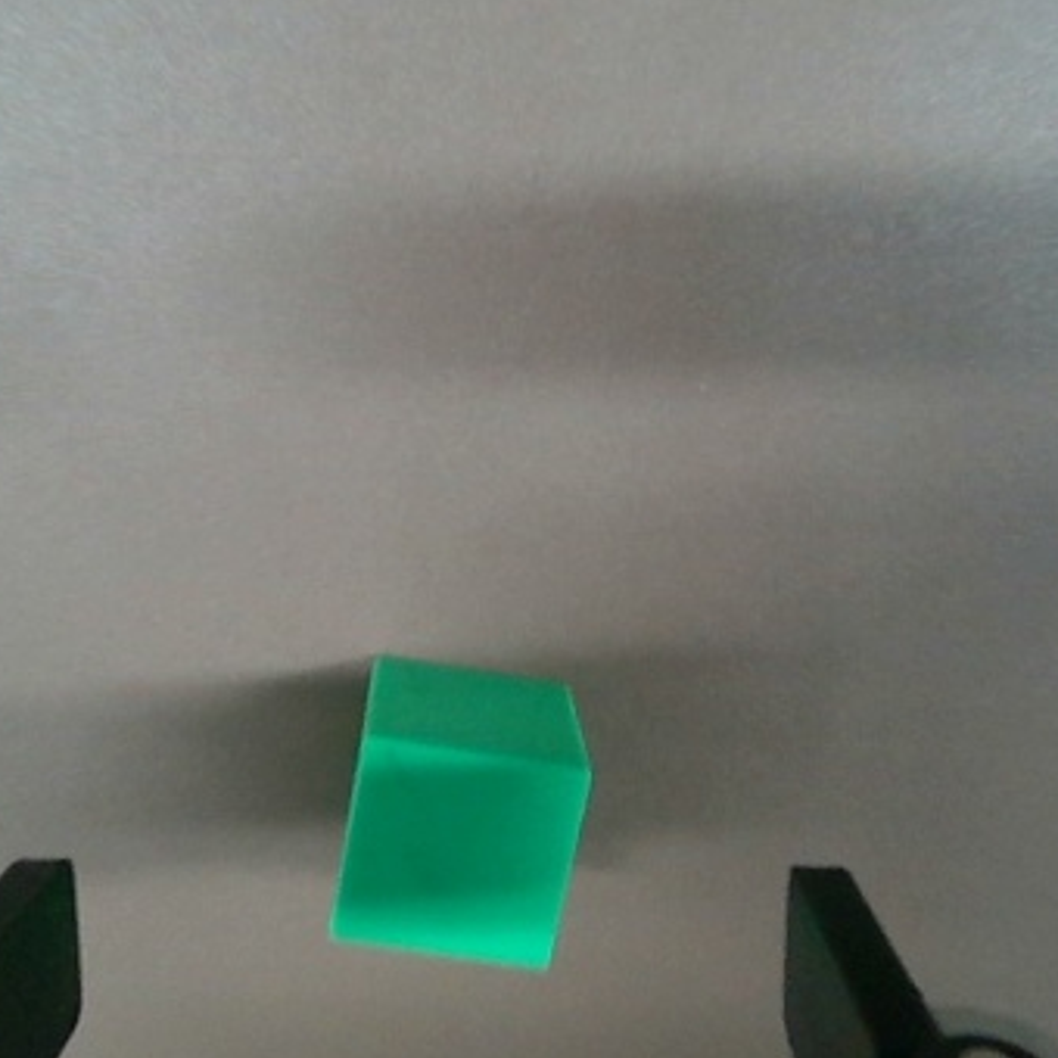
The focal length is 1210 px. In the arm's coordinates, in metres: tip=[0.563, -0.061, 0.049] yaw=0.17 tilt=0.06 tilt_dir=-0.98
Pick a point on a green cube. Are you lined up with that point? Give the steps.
Green cube: pixel (462, 813)
Going straight down, the gripper lands at: (435, 930)
Offset right in the picture ~ 0.004 m
Offset up in the picture ~ 0.017 m
Picture right, in the arm's axes = (cos(yaw), sin(yaw)) = (cos(0.17), sin(0.17)) = (0.986, 0.169)
Picture up, in the arm's axes = (-sin(yaw), cos(yaw)) = (-0.169, 0.986)
Move = offset right * picture right + offset up * picture up = 0.004 * (0.986, 0.169) + 0.017 * (-0.169, 0.986) = (0.001, 0.017) m
Goal = tip + move = (0.563, -0.061) + (0.001, 0.017) = (0.564, -0.044) m
Distance to move = sqrt(0.001**2 + 0.017**2) = 0.017 m
Lined up (within 0.02 m)? 0.017 < 0.02, so yes
